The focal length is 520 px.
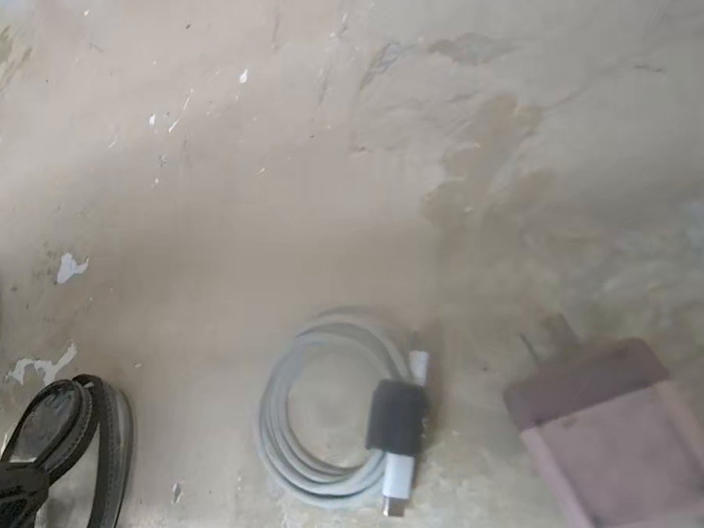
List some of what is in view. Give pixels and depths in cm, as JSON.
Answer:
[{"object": "dusty pink plug", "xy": [619, 446], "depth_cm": 17.6}]

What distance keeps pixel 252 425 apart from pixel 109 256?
0.15 meters

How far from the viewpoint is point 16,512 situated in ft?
0.64

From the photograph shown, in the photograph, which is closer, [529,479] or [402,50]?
[529,479]

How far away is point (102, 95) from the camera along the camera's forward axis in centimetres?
37.1

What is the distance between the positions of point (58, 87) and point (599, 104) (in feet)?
1.23

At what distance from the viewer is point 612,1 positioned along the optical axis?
255 mm

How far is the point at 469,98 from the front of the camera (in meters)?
0.26

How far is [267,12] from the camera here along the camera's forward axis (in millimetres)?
331

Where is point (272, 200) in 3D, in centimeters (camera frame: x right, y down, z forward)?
(-4.3, -3.1, 28.1)

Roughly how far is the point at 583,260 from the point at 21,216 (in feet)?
1.20

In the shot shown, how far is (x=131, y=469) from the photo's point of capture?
0.834 feet

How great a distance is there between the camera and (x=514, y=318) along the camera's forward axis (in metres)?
0.22

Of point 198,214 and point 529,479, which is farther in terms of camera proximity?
point 198,214

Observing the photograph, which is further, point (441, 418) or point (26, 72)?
point (26, 72)

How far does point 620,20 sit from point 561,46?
0.064 feet

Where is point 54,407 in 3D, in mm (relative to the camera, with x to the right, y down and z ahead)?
(-159, 73, 250)

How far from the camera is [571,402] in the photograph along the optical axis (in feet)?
0.60
